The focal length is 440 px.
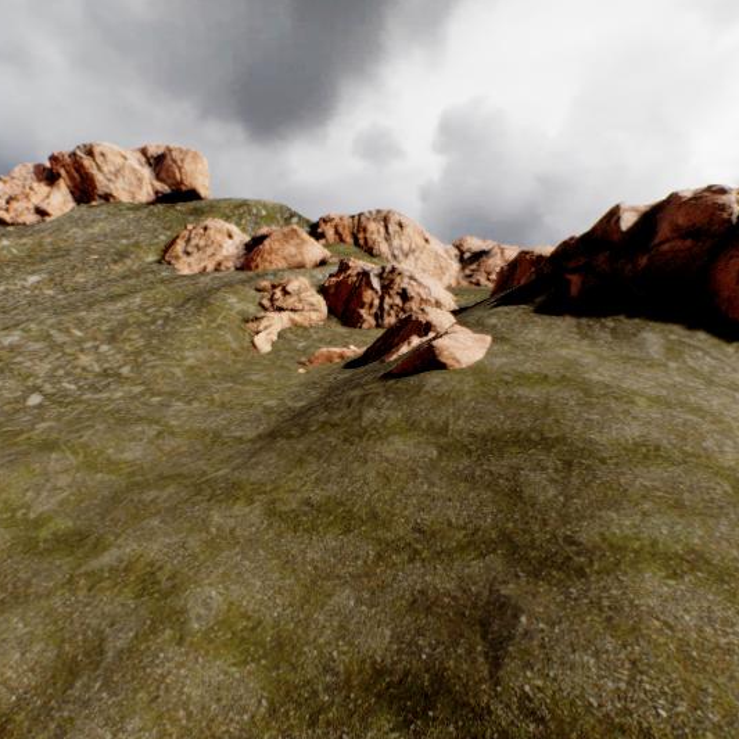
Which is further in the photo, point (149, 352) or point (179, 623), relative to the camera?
point (149, 352)

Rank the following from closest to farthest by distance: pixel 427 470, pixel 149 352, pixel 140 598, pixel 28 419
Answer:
pixel 140 598 < pixel 427 470 < pixel 28 419 < pixel 149 352

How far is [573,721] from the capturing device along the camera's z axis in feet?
17.1

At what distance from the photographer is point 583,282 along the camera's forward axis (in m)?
19.9

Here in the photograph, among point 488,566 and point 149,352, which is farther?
point 149,352

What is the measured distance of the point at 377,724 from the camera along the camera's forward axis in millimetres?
5865

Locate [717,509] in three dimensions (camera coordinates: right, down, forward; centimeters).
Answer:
(632, 257, 802)

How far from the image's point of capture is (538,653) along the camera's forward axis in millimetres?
6037

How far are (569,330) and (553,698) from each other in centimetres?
1450

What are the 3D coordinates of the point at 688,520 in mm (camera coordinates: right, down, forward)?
(5655, 2699, 7811)

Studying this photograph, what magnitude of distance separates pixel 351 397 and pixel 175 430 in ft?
25.3

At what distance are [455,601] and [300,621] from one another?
113 inches

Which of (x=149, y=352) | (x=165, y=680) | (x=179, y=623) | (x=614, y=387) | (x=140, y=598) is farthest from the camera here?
(x=149, y=352)

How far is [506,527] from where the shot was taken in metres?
8.85

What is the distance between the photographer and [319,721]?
614 cm

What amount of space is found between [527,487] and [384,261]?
58117 millimetres

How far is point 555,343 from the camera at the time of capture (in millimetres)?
16769

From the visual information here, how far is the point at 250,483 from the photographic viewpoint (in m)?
12.3

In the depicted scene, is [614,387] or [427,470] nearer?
[427,470]

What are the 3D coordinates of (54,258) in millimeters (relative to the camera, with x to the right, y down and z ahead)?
(-38437, -13392, 54467)

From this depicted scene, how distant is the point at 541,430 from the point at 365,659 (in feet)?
23.2

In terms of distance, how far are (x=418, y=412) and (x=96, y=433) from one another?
13.6m

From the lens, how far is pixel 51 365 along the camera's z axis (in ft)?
87.3
